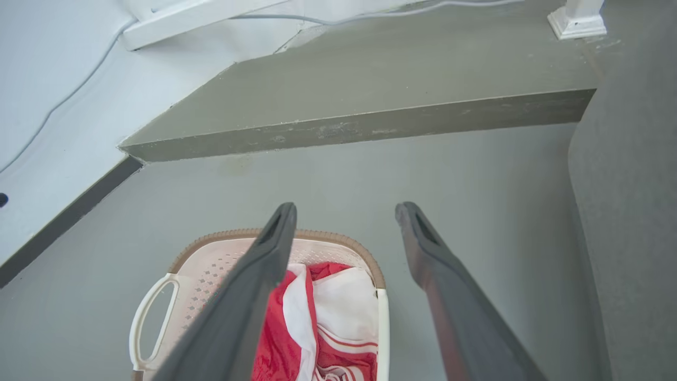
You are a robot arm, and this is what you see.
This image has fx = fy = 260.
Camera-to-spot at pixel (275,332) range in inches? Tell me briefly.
Around 13.0 in.

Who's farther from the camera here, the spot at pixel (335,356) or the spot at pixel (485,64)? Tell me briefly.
The spot at pixel (485,64).

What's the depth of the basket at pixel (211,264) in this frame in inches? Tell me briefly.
Looks like 14.7 in.

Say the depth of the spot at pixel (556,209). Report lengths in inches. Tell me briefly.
Depth: 14.5 in.

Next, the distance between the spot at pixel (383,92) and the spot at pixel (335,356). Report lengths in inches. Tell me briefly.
roughly 16.9 in

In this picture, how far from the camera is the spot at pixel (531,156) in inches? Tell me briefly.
Estimated at 16.4 in.

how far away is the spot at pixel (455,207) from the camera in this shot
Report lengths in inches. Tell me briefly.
The spot at pixel (455,207) sits about 16.3 in away.

